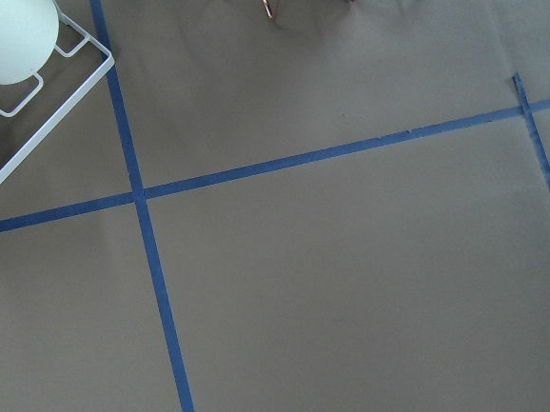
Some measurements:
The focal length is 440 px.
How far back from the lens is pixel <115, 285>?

37.8 centimeters, roughly.

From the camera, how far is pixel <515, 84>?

Around 46.5 centimeters.

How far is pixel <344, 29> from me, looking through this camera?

Maybe 44.7 centimeters.

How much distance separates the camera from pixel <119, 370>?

Its depth is about 36.7 centimeters.

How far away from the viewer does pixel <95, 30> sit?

Around 41.1 centimeters.

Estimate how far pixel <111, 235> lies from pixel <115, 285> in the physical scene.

My estimate is 4.4 centimeters.

